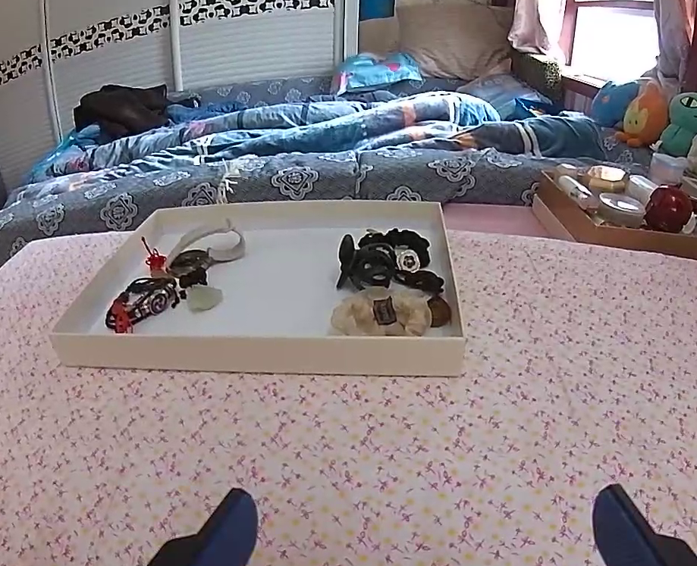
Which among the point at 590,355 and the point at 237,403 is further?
the point at 590,355

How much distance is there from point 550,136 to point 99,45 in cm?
272.8

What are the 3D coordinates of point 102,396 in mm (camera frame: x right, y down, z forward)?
(-190, 77, 312)

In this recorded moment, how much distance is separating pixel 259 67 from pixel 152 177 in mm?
1899

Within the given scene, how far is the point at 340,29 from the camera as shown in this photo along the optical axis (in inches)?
93.17

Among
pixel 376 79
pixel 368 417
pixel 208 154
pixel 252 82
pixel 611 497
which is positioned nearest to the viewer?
pixel 611 497

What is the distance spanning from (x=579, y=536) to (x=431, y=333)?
0.190 meters

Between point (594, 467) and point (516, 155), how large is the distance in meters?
0.772

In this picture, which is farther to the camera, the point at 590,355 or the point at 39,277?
the point at 39,277

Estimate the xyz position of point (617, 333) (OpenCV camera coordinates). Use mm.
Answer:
(228, 37, 349)

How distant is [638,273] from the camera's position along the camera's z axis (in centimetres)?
42.4

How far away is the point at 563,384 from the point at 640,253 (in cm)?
27.8

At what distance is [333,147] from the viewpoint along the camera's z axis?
1354 millimetres

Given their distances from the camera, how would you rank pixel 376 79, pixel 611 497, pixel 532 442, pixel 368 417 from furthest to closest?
pixel 376 79, pixel 368 417, pixel 532 442, pixel 611 497

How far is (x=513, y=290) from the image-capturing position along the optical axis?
1.331 ft

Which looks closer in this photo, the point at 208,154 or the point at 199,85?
the point at 208,154

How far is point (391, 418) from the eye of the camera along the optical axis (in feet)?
0.933

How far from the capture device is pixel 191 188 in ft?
2.645

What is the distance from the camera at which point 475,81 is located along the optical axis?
7.091ft

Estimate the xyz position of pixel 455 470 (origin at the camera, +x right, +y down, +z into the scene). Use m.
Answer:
(0.060, 0.106, 0.245)

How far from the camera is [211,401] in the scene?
0.993 ft

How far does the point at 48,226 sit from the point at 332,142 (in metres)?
0.826

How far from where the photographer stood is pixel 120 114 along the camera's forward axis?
6.639 feet
